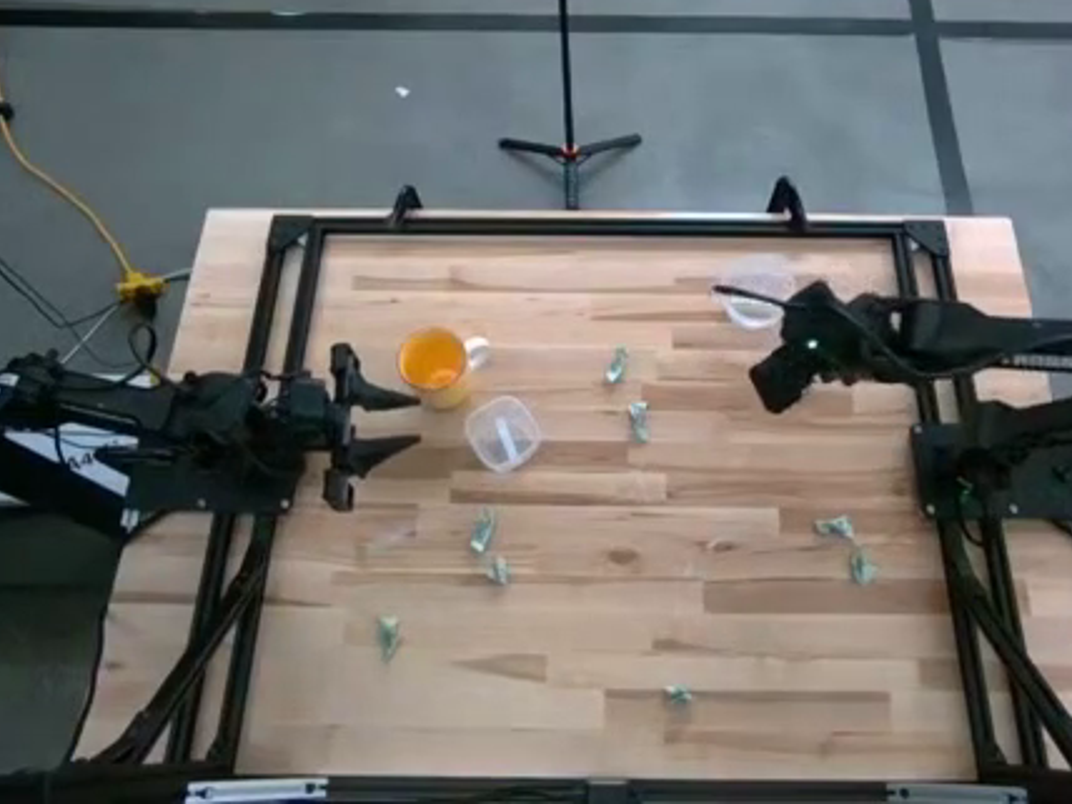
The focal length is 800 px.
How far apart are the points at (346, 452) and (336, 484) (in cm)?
4.0
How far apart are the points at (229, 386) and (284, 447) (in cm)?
9.8
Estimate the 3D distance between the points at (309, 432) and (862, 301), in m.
0.64
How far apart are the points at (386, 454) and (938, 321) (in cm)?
57.9
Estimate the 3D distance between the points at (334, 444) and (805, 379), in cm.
53.5
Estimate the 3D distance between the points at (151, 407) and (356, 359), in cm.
21.9
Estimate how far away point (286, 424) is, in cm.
84.8
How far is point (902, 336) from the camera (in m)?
0.78
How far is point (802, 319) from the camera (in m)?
0.81
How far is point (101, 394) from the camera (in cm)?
86.9
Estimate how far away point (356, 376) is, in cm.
87.6
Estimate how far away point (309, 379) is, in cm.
81.7
